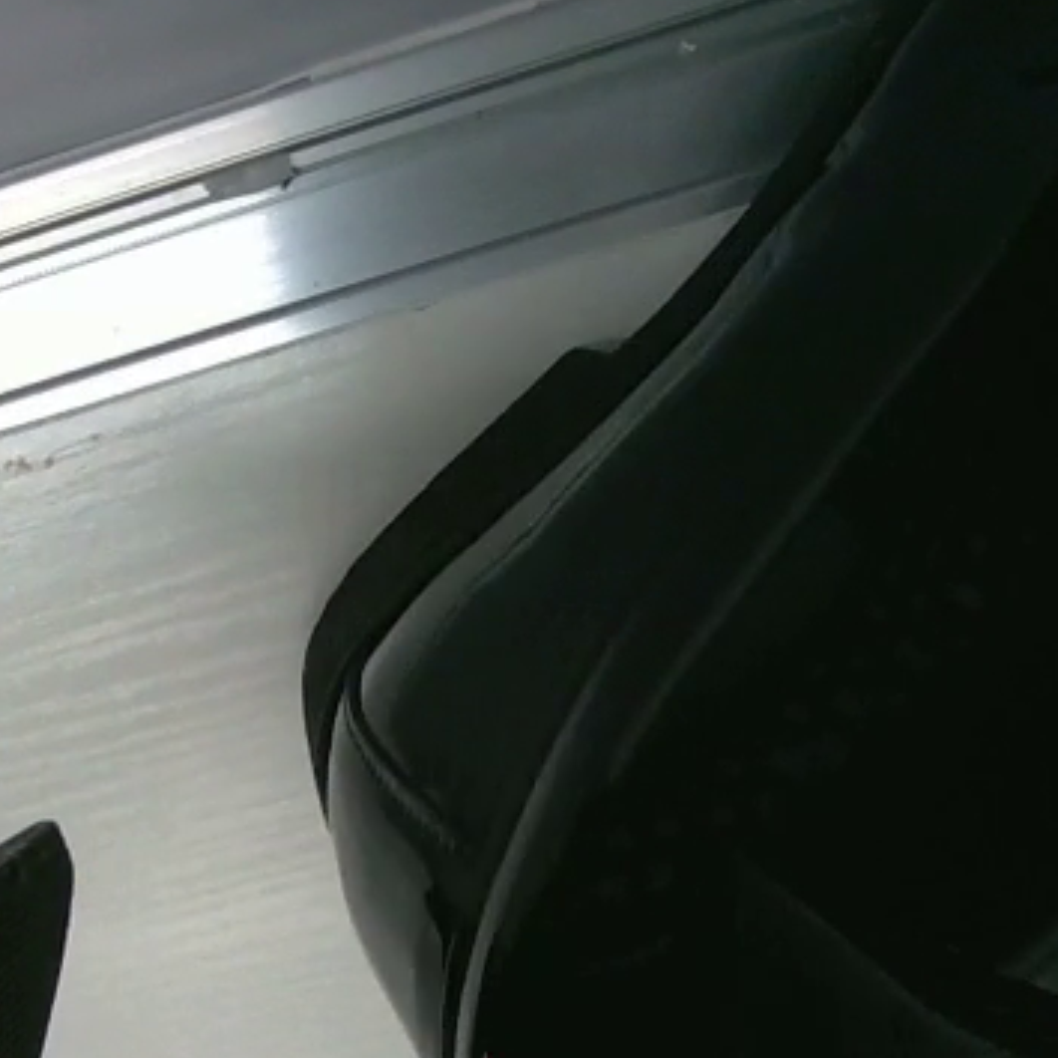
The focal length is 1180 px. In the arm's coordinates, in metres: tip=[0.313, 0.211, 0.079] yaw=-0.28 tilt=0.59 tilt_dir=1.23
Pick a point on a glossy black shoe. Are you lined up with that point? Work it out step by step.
Glossy black shoe: pixel (877, 587)
Where the gripper would land: (354, 704)
Gap right in the picture: about 0.093 m
Gap up in the picture: about 0.020 m
Picture right, in the arm's axes = (cos(yaw), sin(yaw)) = (cos(-0.28), sin(-0.28)) = (0.961, -0.276)
Picture up, in the arm's axes = (-sin(yaw), cos(yaw)) = (0.276, 0.961)
Move = gap right * picture right + gap up * picture up = 0.093 * (0.961, -0.276) + 0.020 * (0.276, 0.961) = (0.095, -0.006) m
New position = tip + move = (0.313, 0.211) + (0.095, -0.006) = (0.408, 0.205) m
Distance to move = sqrt(0.095^2 + (-0.006)^2) = 0.095 m
Lined up (within 0.02 m)? 0.095 >= 0.02, so no
